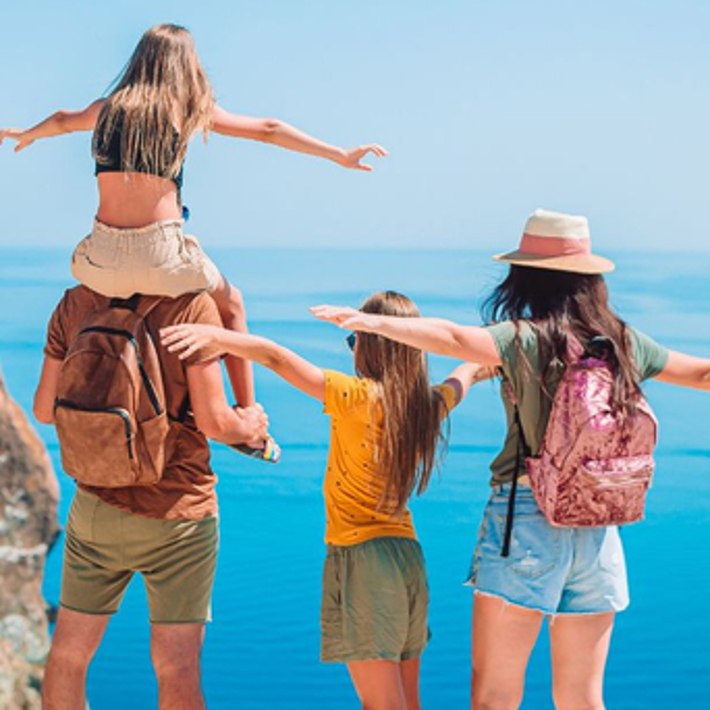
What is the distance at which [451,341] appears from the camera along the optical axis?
4.73m

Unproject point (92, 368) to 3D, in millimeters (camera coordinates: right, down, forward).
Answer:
(-978, 50, 5053)

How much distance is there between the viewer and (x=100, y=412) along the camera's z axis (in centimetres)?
501

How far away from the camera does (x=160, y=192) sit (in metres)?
5.16

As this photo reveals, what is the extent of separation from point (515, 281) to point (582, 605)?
122cm

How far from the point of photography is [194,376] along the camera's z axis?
16.6ft

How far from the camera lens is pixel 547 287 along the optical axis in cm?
512

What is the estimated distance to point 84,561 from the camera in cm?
545

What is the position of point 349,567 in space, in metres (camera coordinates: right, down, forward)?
(-0.02, 0.80, 5.14)

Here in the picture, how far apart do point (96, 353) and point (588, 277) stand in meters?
1.86

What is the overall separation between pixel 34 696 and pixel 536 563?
28.1m

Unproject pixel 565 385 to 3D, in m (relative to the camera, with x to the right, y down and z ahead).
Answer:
(0.76, 0.11, 4.93)

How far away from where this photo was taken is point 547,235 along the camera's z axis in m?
5.13

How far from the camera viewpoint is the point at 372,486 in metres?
5.12

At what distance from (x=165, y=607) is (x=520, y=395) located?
5.28 ft

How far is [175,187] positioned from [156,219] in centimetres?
16

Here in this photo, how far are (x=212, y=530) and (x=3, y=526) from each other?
31.3 meters

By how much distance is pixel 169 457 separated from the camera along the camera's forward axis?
521 centimetres
